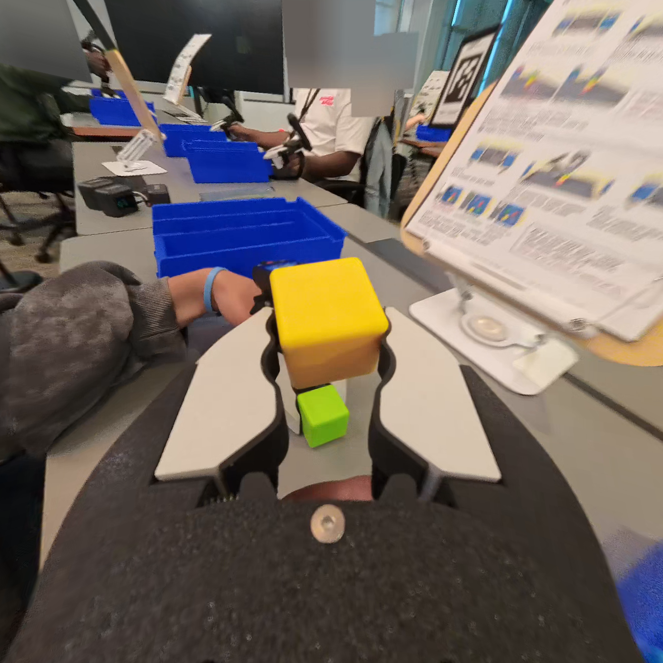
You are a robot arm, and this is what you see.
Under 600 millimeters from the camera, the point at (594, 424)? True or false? True
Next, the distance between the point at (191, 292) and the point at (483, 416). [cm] 32.9 centimeters
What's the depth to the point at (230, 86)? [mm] 3177 millimeters
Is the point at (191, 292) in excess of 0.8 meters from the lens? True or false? False
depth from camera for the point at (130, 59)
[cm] 268.5 centimeters
